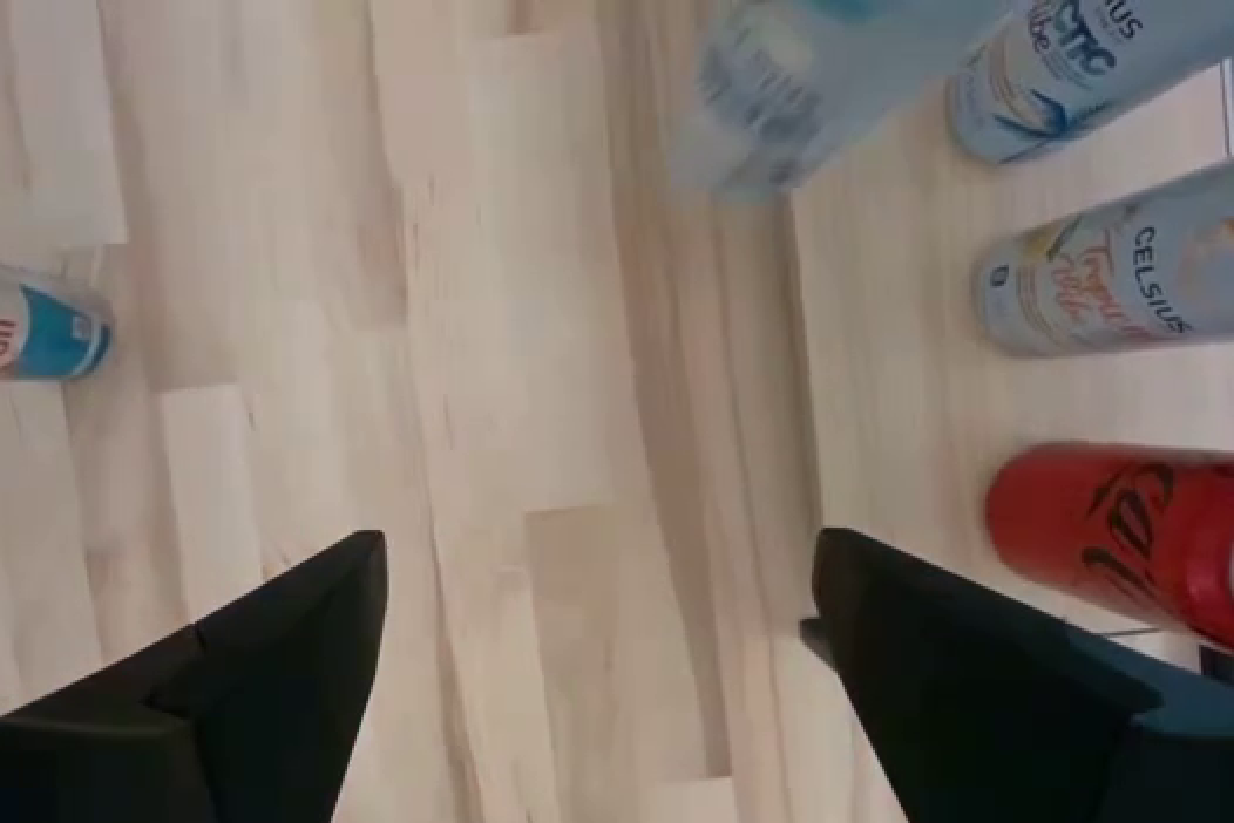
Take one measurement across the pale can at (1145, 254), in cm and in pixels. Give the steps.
Physical size ≈ 5.2 cm
Opposite edges: (1125, 197), (1178, 343)
Apparent size = √((1178 − 1125)² + (343 − 197)²) = 155 px
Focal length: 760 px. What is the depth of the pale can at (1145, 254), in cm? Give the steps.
Depth = focal length × physical size / apparent size = 760 × 5.2 / 155 = 25.5 cm
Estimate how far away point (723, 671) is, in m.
0.397
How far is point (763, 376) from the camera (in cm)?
39.0
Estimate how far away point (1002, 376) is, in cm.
34.4
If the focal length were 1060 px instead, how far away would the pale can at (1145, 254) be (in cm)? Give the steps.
Depth = focal length × physical size / apparent size = 1060 × 5.2 / 155 = 35.6 cm
